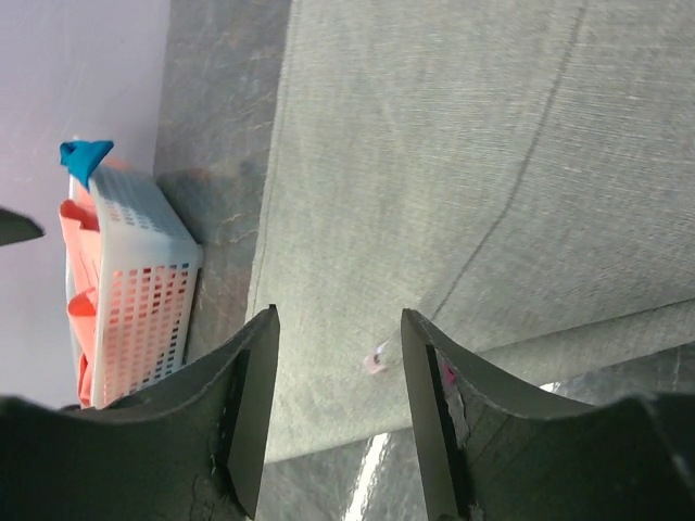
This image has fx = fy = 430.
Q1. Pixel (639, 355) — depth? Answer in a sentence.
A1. It's about 0.135 m away.

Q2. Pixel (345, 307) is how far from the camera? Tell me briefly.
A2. Estimated at 0.264 m.

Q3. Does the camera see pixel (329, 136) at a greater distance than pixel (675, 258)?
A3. yes

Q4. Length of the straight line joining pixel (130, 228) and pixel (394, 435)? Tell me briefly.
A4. Best guess: 0.314 m.

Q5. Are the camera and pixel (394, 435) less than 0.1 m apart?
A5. no

